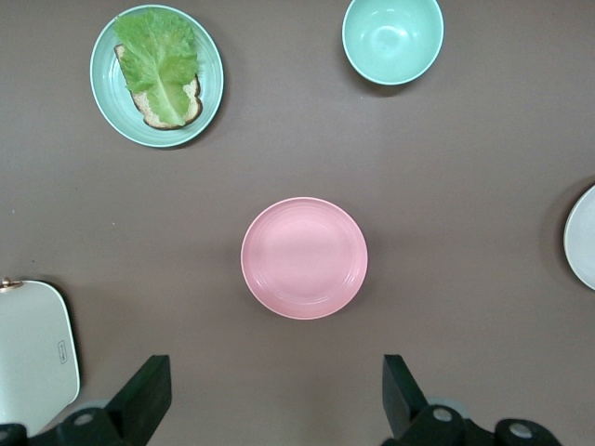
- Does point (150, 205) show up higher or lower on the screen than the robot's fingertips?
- Higher.
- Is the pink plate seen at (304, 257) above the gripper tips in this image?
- Yes.
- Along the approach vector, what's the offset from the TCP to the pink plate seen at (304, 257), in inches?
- 16.6 inches.
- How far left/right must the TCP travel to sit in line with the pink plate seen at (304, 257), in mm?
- Right: 16 millimetres.
